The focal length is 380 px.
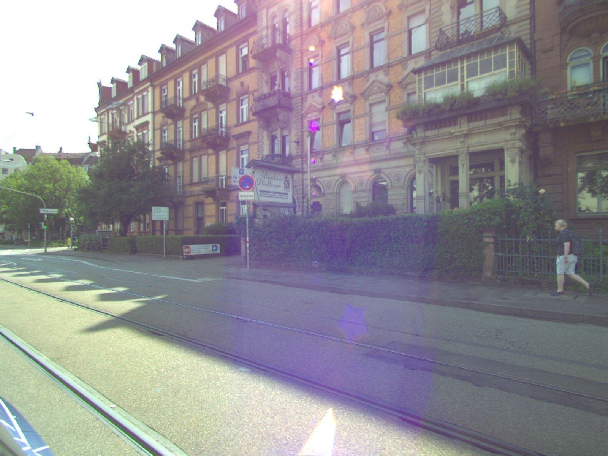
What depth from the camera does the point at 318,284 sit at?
1119 cm

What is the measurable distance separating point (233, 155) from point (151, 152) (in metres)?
12.7

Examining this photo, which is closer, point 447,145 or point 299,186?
point 447,145

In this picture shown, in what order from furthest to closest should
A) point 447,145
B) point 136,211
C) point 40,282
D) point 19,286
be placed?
point 136,211 → point 447,145 → point 40,282 → point 19,286

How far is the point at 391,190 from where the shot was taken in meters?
19.0

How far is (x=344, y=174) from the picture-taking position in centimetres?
2076

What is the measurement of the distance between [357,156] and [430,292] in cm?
1218

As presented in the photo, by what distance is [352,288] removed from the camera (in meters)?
10.1

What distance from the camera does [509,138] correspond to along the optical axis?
44.3 feet

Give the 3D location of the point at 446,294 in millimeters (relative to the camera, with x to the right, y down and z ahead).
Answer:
(3332, 1519, 8819)

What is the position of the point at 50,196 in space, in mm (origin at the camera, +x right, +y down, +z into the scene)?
(-39540, -4806, 59885)

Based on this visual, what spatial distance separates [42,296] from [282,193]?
10886mm

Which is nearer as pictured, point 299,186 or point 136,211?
point 299,186

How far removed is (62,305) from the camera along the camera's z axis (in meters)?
8.71

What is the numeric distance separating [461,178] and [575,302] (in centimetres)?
957

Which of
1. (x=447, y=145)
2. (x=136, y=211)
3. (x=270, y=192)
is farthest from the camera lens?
(x=136, y=211)

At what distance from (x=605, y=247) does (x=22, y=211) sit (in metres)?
63.5

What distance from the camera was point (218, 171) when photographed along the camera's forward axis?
29183 millimetres

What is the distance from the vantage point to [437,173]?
16909 mm

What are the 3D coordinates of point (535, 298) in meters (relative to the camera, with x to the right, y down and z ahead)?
(5.12, 1.51, 8.29)

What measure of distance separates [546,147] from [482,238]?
245 inches

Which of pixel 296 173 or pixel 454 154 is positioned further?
pixel 296 173

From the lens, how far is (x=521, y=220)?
1174cm
